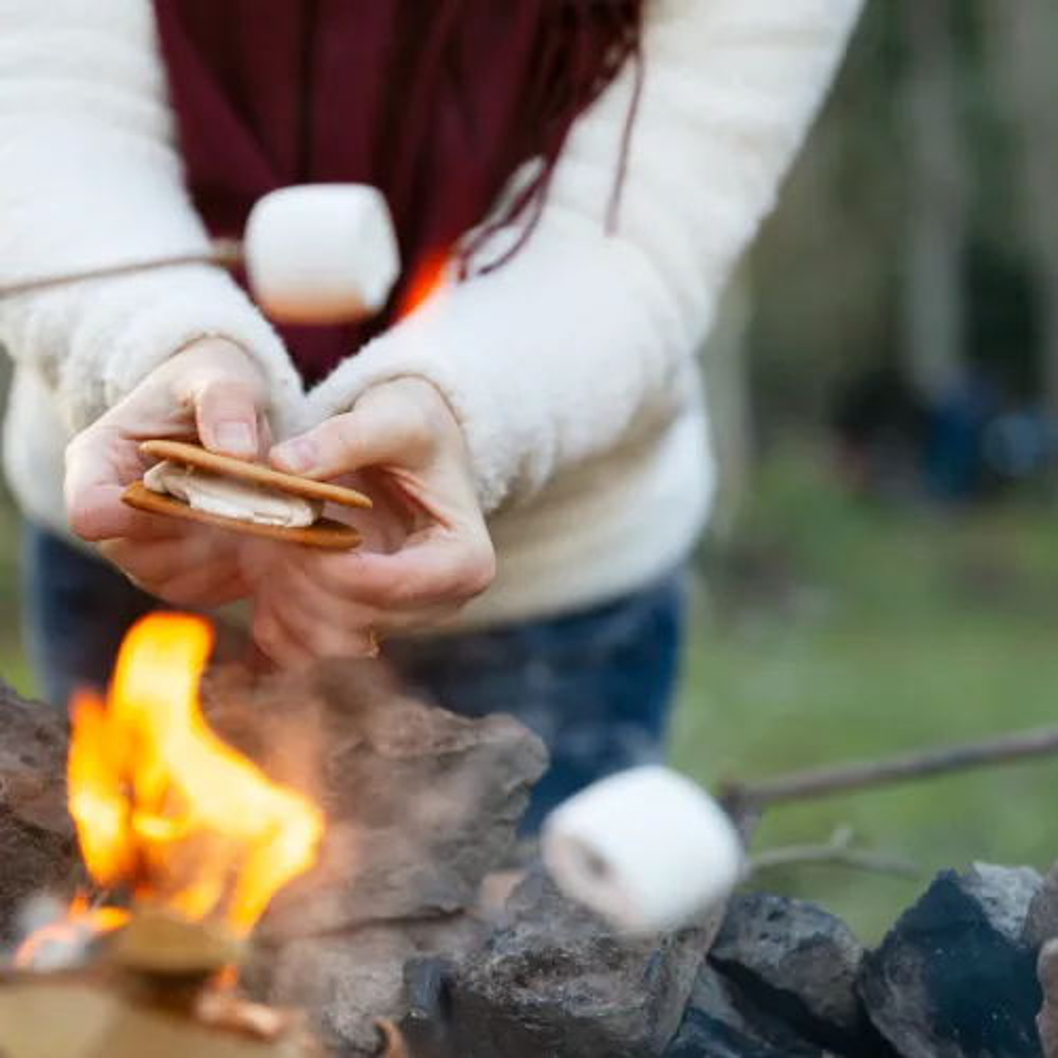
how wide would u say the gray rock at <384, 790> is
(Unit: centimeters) Approximately 13.8 centimeters.
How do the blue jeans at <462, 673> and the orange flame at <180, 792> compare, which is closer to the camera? The orange flame is nearer the lens.
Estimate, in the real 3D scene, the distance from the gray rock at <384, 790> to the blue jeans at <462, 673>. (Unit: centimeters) Close to 27.0 centimeters.
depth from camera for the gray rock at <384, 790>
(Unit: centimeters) Depth: 109.0 centimeters.
